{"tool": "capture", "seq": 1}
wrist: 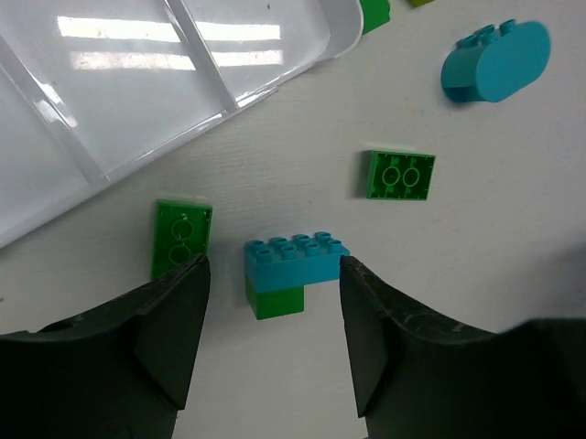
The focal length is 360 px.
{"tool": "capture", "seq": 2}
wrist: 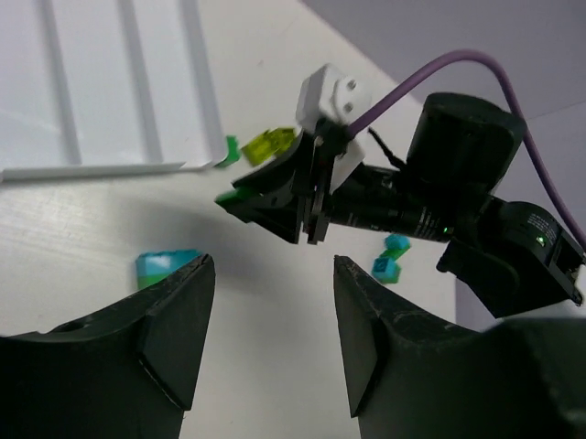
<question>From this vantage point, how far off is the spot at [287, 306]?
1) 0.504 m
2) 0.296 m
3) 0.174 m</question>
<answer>1</answer>
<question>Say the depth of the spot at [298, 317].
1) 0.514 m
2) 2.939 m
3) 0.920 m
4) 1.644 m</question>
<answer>1</answer>
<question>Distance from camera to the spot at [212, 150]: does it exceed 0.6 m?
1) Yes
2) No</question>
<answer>2</answer>
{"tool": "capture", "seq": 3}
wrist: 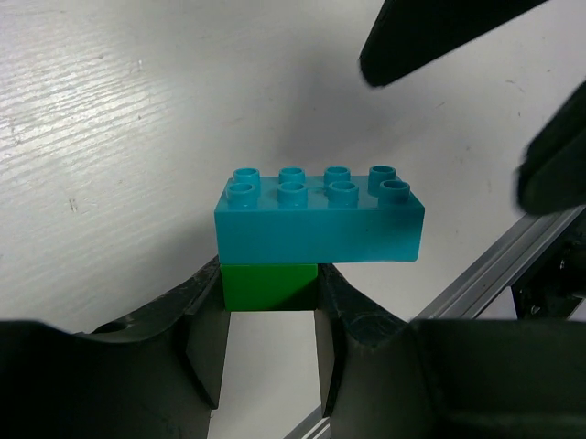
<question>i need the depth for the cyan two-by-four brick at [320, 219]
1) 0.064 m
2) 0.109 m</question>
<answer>2</answer>
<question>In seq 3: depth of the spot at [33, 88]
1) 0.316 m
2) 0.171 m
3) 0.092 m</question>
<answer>2</answer>
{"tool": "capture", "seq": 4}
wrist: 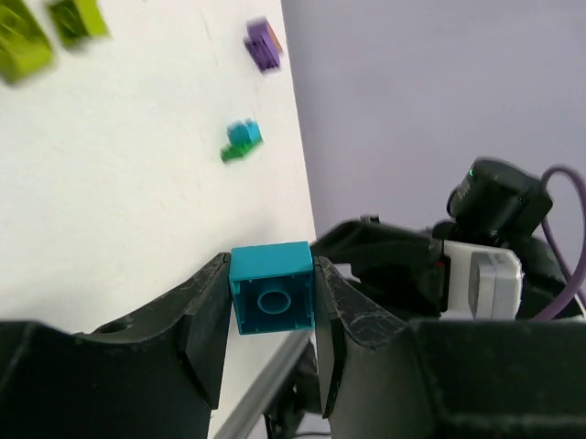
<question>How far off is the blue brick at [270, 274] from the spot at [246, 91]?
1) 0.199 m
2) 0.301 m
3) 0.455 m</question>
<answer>3</answer>
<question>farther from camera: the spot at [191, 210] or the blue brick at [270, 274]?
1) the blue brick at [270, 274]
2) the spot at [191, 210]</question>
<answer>2</answer>
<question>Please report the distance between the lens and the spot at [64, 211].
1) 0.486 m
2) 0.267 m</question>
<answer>2</answer>
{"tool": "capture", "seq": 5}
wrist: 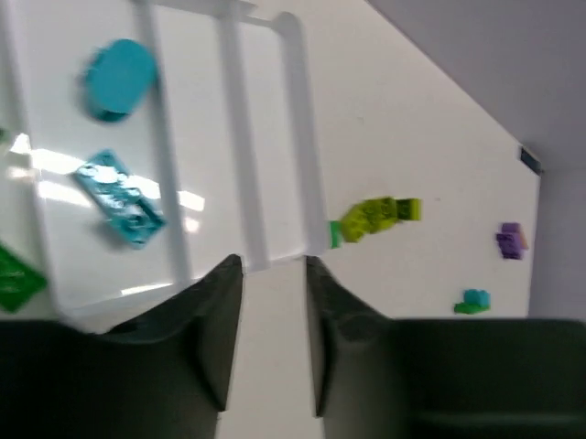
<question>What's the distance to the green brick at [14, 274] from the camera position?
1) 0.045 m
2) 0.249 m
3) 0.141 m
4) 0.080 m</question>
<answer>2</answer>
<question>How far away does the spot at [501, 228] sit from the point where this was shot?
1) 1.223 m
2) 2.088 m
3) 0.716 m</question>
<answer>3</answer>
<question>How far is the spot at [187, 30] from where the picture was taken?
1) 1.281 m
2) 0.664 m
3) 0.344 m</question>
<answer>3</answer>
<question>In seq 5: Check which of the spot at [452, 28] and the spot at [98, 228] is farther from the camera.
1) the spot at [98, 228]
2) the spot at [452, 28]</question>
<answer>2</answer>
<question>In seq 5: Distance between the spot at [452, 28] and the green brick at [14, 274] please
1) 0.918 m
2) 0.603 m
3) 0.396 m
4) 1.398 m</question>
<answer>2</answer>
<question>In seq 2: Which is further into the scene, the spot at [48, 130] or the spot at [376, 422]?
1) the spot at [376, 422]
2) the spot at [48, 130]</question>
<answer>2</answer>
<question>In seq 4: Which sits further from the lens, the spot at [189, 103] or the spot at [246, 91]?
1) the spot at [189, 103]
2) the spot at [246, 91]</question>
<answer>2</answer>
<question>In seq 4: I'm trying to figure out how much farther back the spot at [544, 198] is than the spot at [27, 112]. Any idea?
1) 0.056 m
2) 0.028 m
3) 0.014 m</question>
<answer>1</answer>
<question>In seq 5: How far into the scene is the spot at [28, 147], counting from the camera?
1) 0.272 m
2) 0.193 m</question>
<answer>1</answer>
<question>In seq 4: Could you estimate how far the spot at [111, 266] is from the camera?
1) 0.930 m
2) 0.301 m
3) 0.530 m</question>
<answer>2</answer>
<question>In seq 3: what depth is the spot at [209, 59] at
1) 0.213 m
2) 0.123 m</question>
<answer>1</answer>
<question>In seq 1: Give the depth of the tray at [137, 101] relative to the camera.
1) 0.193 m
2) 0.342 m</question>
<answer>1</answer>
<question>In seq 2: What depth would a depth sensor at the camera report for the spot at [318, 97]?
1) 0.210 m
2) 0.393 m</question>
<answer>1</answer>
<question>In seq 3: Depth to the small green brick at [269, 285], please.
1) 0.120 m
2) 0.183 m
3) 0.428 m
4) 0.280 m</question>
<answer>1</answer>
